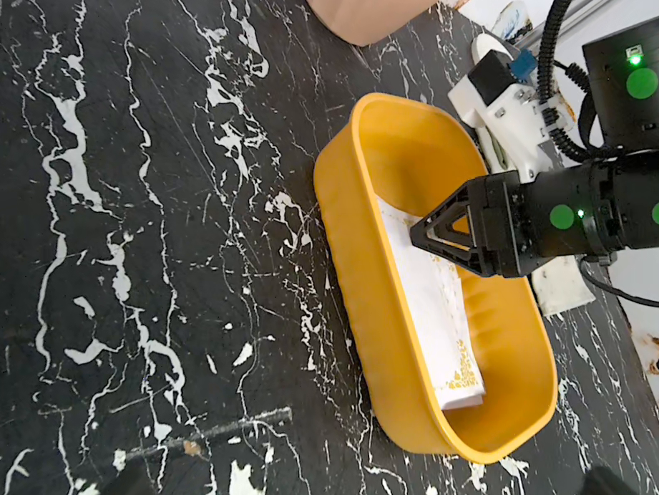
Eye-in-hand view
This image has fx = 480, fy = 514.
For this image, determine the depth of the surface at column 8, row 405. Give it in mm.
209 millimetres.
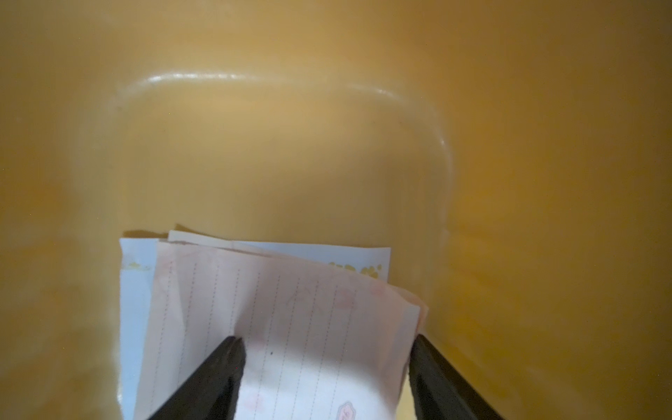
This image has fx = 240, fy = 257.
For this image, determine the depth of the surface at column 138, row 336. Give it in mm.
91 millimetres.
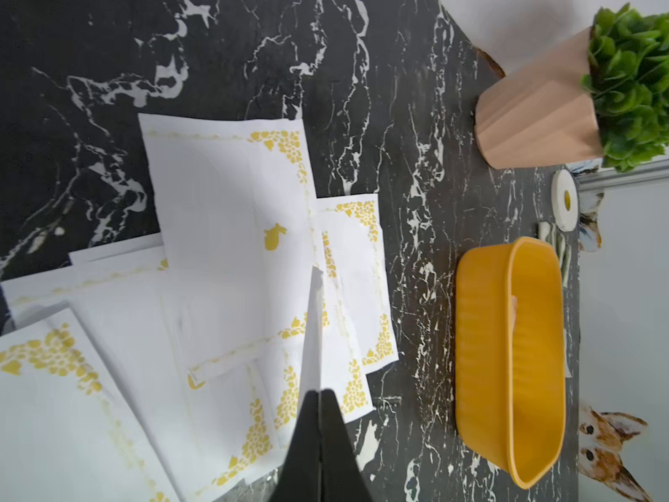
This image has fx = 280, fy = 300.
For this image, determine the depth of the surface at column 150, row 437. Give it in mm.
148 millimetres.
